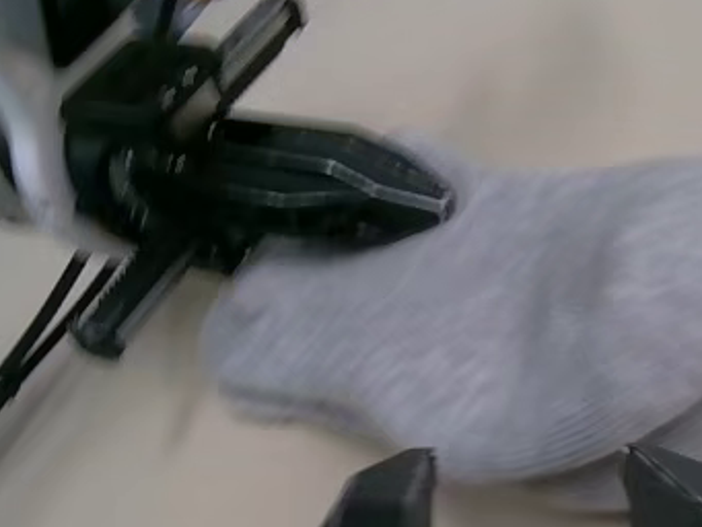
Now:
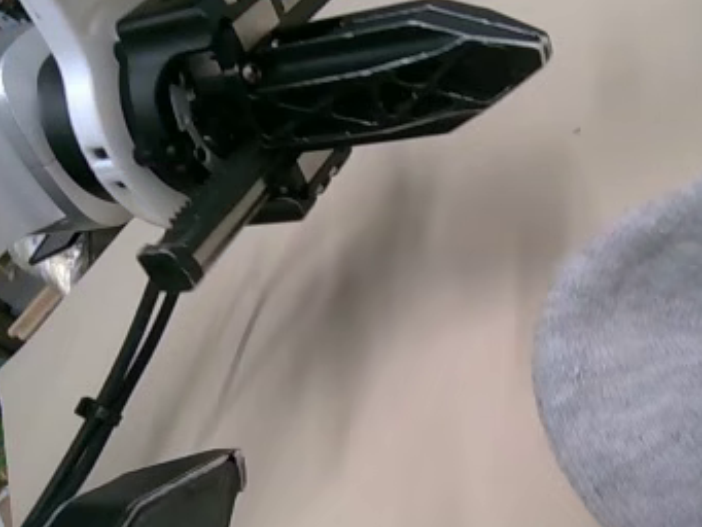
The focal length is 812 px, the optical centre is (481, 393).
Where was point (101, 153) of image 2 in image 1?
moved
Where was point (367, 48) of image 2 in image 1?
moved
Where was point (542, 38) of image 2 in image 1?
moved
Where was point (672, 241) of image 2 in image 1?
moved
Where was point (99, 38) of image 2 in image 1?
moved
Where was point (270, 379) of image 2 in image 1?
hidden
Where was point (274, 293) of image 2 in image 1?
hidden
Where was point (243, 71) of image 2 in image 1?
moved
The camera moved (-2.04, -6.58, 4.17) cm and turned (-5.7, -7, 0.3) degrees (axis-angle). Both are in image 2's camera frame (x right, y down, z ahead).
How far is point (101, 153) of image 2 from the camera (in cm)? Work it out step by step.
Match in image 1: it moved, so can't triangulate
Depth by eye ≈ 21.2 cm
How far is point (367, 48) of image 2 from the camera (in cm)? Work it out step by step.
Match in image 1: it moved, so can't triangulate
Depth by eye ≈ 18.9 cm
